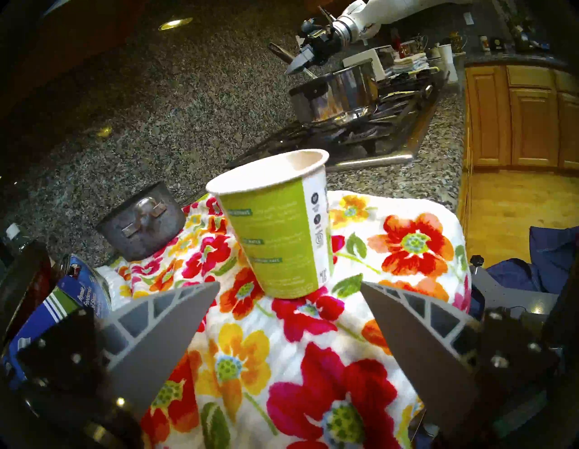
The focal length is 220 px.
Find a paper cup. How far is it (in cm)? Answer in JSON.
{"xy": [272, 198], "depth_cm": 12.1}
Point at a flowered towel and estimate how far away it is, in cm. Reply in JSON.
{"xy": [302, 373], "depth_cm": 12.4}
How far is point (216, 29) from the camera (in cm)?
61.5
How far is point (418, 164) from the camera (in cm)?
27.3
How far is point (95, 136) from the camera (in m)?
0.437
